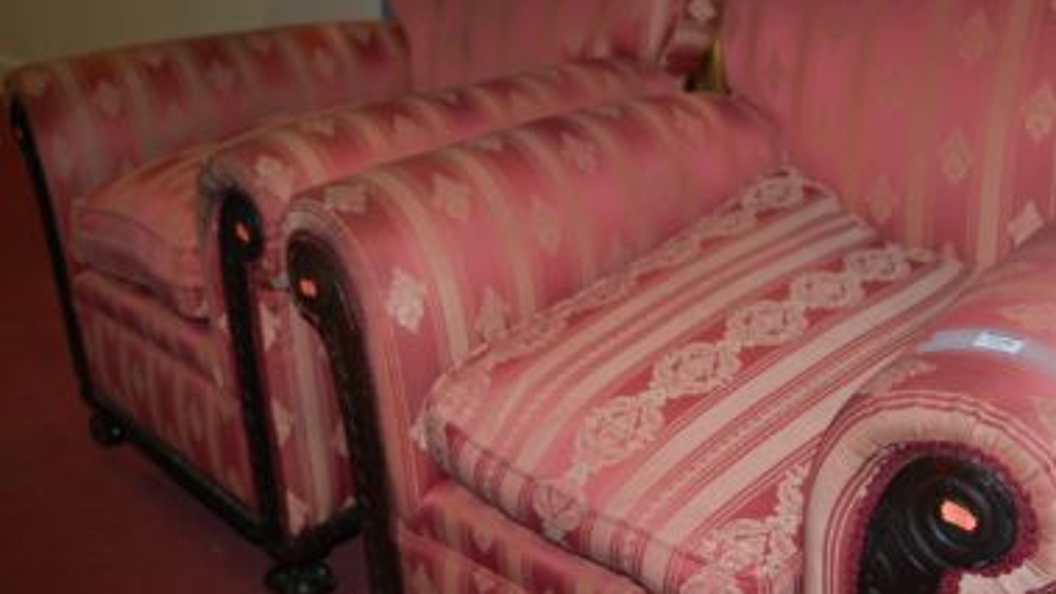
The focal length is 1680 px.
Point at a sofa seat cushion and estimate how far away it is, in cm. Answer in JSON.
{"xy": [689, 397], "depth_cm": 181.1}
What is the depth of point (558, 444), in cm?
179.1
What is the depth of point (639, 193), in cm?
213.6
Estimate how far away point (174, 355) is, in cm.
241.2
